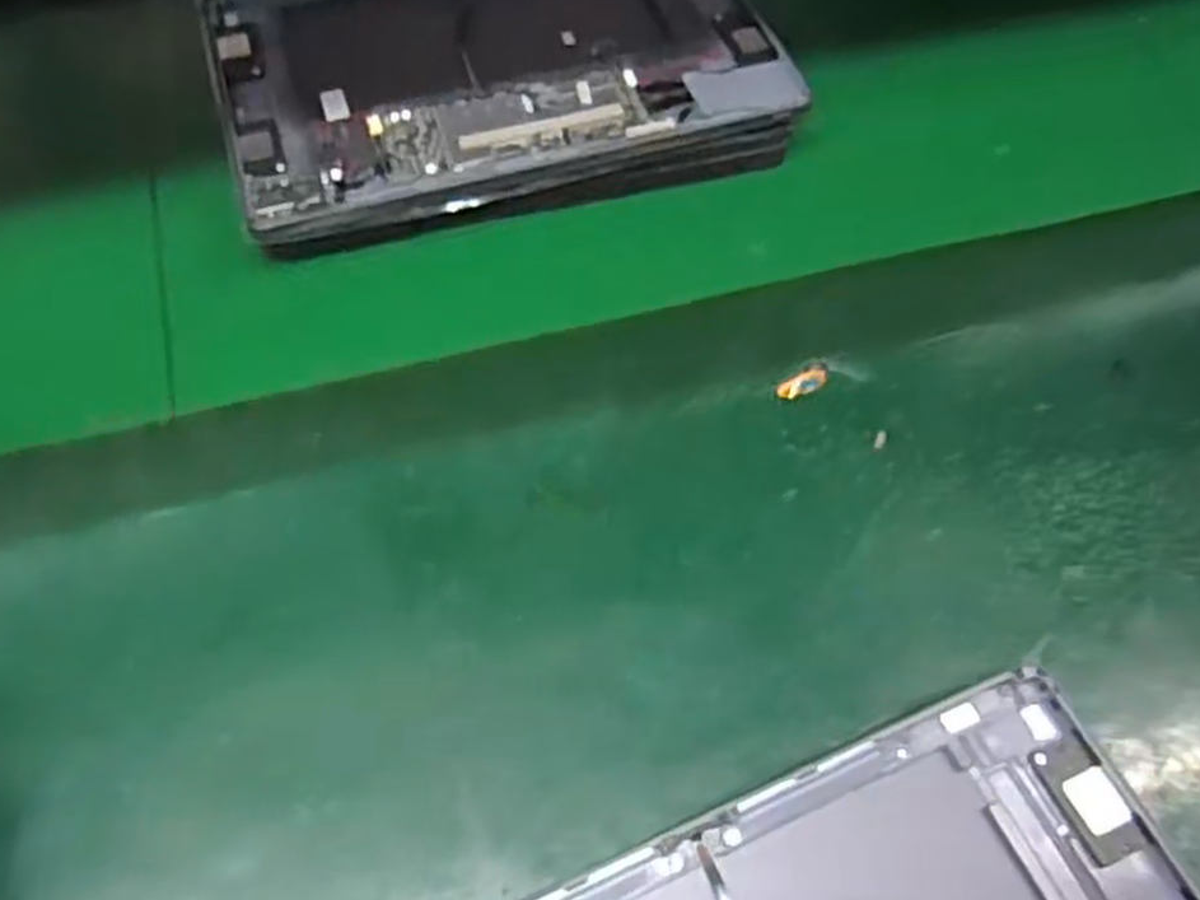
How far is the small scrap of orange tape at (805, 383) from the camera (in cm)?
37.7
